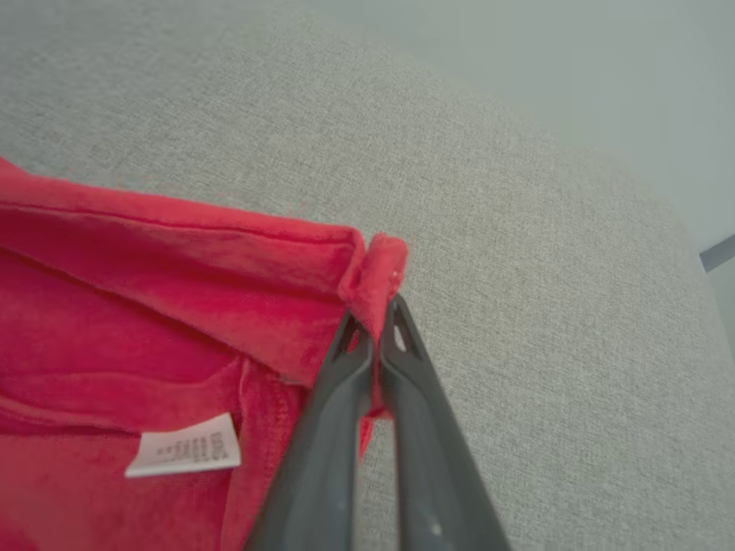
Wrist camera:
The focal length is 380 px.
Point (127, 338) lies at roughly 124 millimetres from the camera.
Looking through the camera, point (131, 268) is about 114 millimetres away.
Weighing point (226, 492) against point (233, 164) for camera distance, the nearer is point (226, 492).
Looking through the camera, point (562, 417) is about 190 millimetres away.
